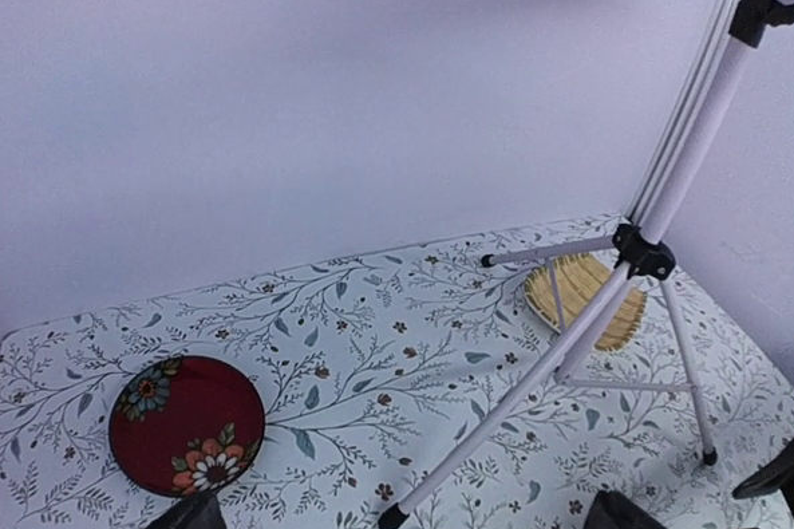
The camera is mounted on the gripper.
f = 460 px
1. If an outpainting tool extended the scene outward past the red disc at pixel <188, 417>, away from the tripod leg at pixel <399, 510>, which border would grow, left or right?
left
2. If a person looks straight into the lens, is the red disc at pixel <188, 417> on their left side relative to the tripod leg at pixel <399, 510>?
no
